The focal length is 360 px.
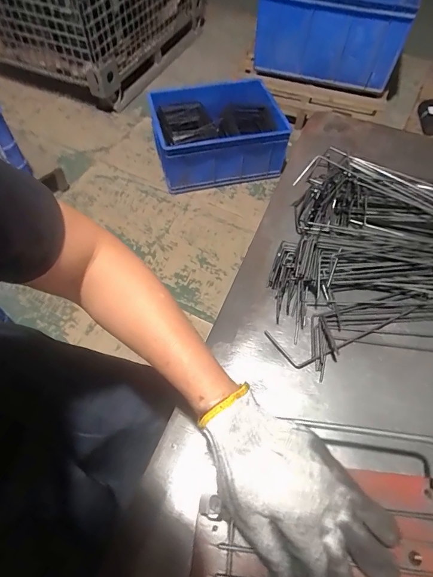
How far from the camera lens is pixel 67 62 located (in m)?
1.690

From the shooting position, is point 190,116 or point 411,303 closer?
point 411,303

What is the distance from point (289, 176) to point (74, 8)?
1.500 m

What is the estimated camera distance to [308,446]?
0.297m

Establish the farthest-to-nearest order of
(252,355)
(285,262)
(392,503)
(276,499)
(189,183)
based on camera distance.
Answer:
(189,183) > (285,262) > (252,355) > (392,503) > (276,499)

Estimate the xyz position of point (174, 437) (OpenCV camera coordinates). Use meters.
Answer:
(-0.043, 0.153, 0.365)

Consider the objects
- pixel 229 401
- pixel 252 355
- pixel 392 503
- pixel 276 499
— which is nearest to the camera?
pixel 276 499

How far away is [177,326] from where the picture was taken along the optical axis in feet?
1.048

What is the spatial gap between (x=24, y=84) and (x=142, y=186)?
0.950 m

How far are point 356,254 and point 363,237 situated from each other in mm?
36

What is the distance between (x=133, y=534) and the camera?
0.319 metres

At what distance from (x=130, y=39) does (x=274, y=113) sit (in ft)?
3.020

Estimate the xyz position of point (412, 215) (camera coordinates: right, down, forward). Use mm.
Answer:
(269, -100, 488)

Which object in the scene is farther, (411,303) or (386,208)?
(386,208)

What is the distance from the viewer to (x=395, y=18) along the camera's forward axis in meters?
1.481

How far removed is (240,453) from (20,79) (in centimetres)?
230.0

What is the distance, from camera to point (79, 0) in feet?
4.700

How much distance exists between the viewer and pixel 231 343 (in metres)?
0.420

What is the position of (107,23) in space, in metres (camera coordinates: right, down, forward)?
(-0.484, -1.176, 1.582)

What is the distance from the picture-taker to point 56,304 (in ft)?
4.053

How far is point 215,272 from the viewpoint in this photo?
1.340 metres

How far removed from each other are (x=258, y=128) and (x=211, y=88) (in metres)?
0.351

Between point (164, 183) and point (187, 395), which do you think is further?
point (164, 183)
